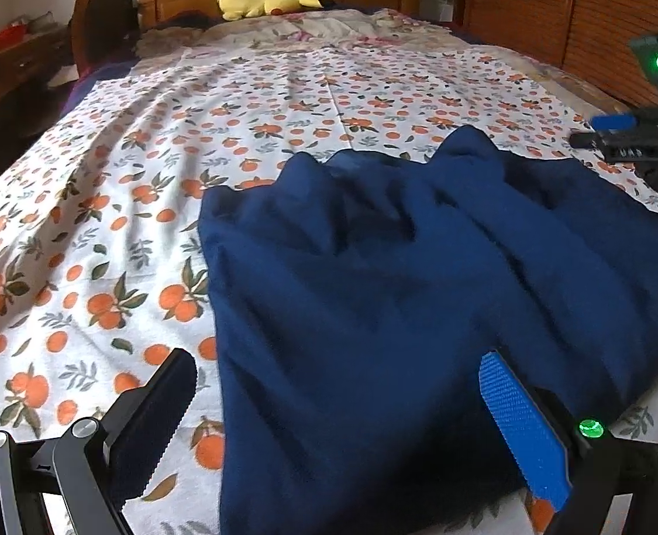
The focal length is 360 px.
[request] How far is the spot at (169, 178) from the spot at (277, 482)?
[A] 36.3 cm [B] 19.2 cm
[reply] [A] 36.3 cm
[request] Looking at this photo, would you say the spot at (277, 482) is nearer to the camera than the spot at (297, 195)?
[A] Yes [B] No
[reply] [A] Yes
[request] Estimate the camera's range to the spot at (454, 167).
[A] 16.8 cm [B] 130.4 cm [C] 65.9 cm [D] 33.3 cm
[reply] [D] 33.3 cm
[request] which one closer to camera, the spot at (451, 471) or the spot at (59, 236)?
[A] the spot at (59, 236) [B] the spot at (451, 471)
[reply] [B] the spot at (451, 471)
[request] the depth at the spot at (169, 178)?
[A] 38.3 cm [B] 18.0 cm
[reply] [A] 38.3 cm
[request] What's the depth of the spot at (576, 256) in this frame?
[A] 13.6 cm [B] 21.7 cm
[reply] [B] 21.7 cm
